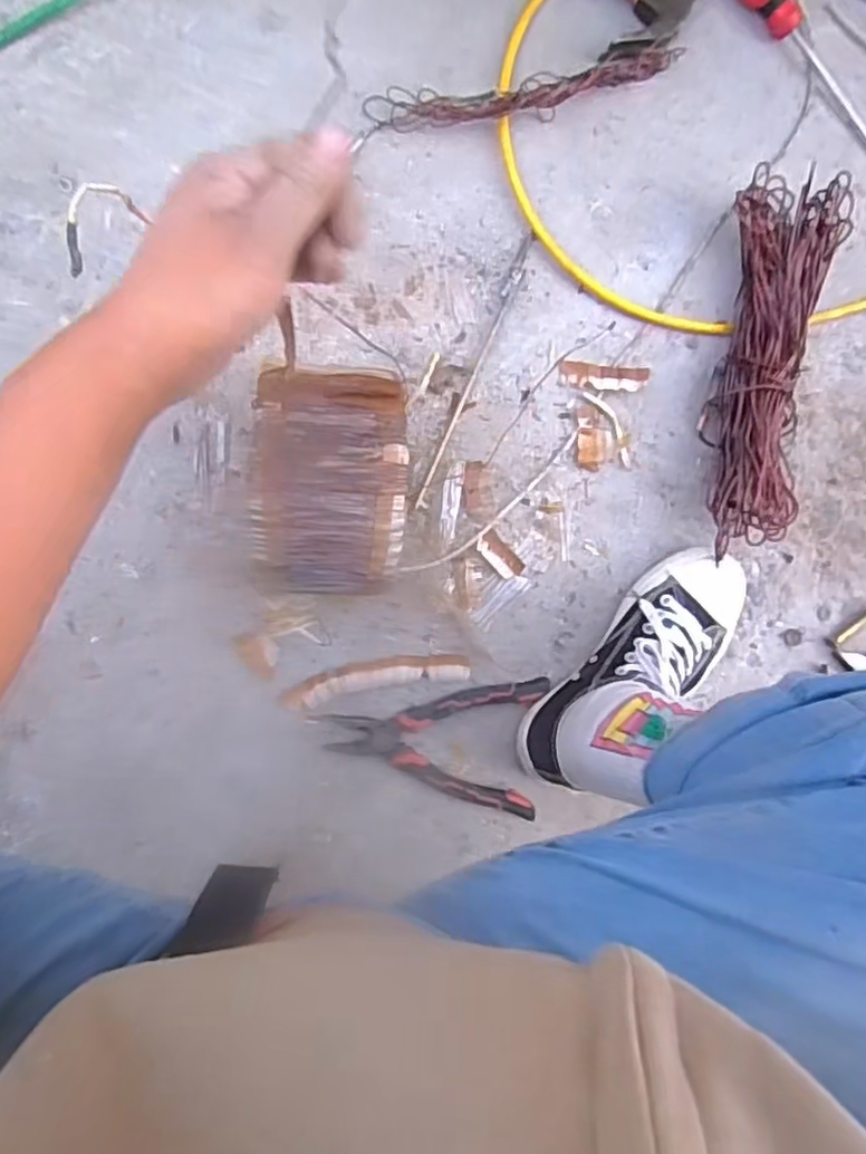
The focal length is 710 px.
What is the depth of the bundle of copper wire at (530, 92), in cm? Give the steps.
Opposite edges: (365, 118), (671, 63)
Real span ≈ 25.4 cm
Span in the image = √((671 - 365)² + (118 - 63)²) = 311 px
Depth = focal length × real span / span in the image = 710 × 25.4 / 311 = 58.0 cm
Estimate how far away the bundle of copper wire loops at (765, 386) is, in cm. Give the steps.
Opposite edges: (778, 176), (717, 559)
Real span ≈ 34.0 cm
Span in the image = √((778 - 717)² + (559 - 176)²) = 388 px
Depth = focal length × real span / span in the image = 710 × 34.0 / 388 = 62.2 cm
